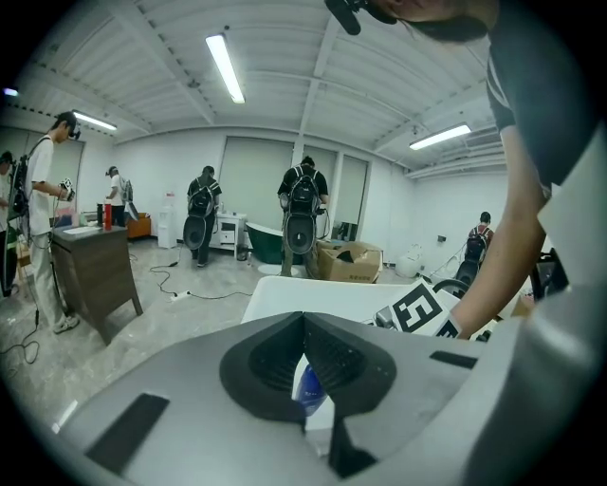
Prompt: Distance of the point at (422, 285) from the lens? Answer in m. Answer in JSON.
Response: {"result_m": 0.15}

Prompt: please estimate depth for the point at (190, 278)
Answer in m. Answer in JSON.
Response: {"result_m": 1.67}

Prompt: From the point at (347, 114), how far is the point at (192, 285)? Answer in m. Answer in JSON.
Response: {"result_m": 3.83}

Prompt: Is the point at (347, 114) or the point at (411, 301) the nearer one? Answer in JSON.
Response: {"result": "point at (411, 301)"}

